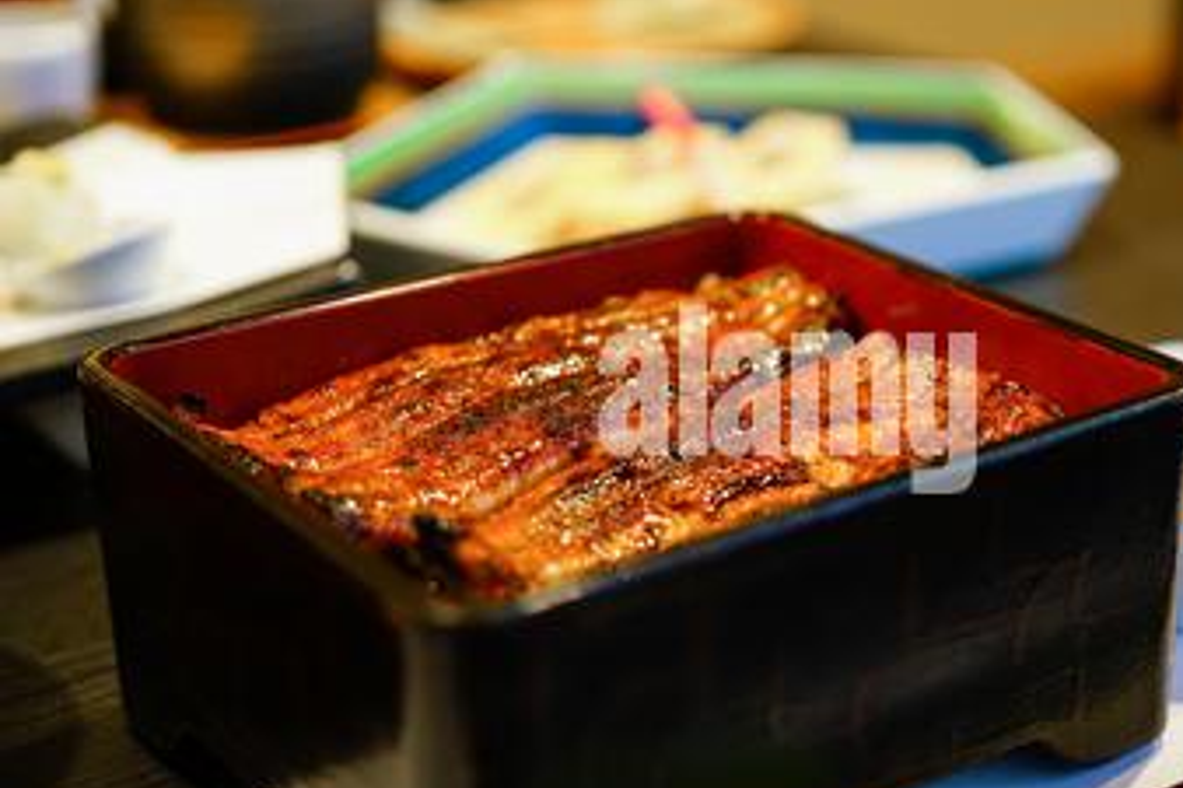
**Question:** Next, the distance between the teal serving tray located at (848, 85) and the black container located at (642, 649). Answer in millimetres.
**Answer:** About 446 mm, straight-line.

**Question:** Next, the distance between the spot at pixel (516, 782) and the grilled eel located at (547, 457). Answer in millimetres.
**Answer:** About 79 mm, straight-line.

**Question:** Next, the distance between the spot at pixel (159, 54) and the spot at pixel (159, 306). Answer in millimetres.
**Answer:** About 217 mm, straight-line.

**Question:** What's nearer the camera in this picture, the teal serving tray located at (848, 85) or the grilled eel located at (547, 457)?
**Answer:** The nearer one is the grilled eel.

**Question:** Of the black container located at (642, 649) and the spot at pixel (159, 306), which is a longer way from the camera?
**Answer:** The spot at pixel (159, 306) is deeper.

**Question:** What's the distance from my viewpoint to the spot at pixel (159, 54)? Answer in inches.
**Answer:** That's 35.1 in.

